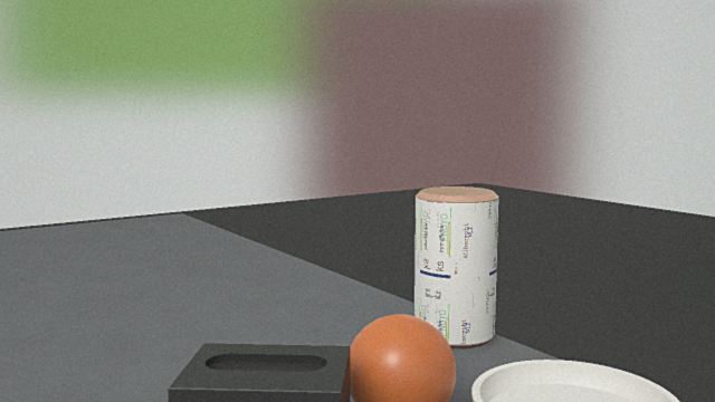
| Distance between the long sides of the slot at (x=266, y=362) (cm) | 2.3 cm |
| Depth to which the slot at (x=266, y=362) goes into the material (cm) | 0.4 cm |
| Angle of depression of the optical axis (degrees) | 9° |
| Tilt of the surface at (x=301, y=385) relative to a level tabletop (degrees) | 1° |
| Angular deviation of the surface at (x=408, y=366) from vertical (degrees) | 26° |
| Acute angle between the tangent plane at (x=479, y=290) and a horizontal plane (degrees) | 90° |
